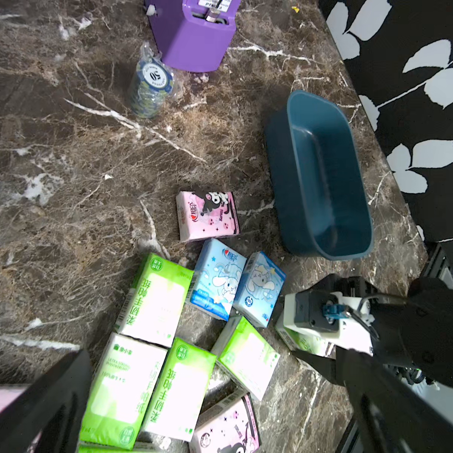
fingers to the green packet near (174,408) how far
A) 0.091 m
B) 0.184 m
B) 0.184 m
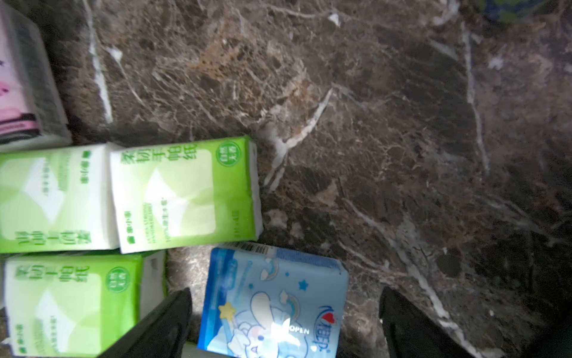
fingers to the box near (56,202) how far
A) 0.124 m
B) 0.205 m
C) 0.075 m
A) 0.124 m
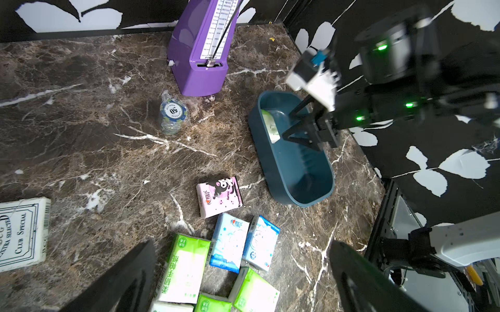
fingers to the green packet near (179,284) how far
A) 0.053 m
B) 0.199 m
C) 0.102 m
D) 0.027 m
B) 0.199 m
